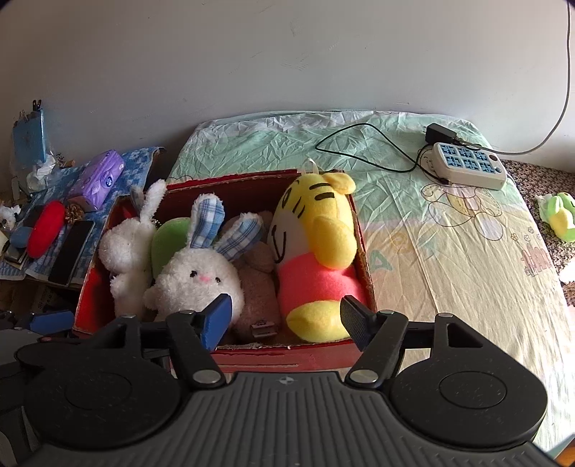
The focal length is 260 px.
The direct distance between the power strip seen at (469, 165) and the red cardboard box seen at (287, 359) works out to 0.483 m.
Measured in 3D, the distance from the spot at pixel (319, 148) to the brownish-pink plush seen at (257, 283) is 0.357 m.
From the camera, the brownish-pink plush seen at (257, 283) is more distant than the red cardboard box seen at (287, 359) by 0.041 m.
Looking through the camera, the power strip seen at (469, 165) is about 0.427 m away.
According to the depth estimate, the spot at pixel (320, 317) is 0.173 m from the camera.
